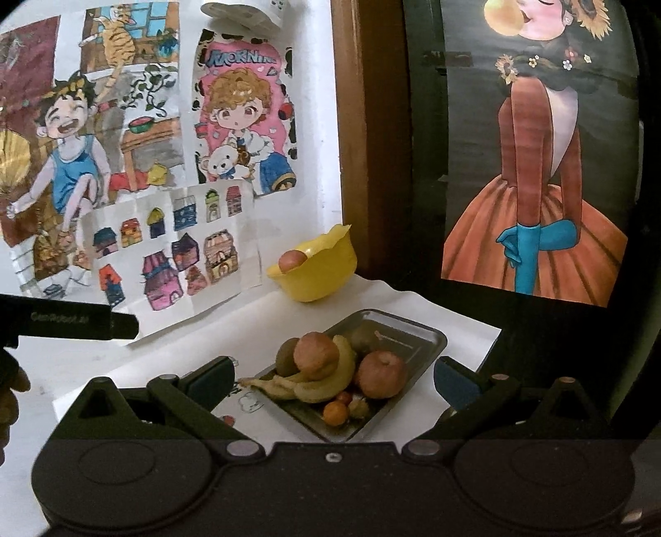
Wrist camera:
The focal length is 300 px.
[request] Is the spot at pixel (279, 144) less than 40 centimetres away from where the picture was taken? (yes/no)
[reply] No.
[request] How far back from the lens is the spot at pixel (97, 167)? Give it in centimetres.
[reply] 37.8 centimetres.
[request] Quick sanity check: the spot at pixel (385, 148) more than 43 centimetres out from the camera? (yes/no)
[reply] Yes.
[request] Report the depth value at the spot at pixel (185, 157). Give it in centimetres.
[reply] 49.8 centimetres.
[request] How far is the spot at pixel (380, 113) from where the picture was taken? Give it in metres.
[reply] 0.666 metres.
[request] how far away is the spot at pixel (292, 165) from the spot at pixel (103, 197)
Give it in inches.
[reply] 17.2 inches.
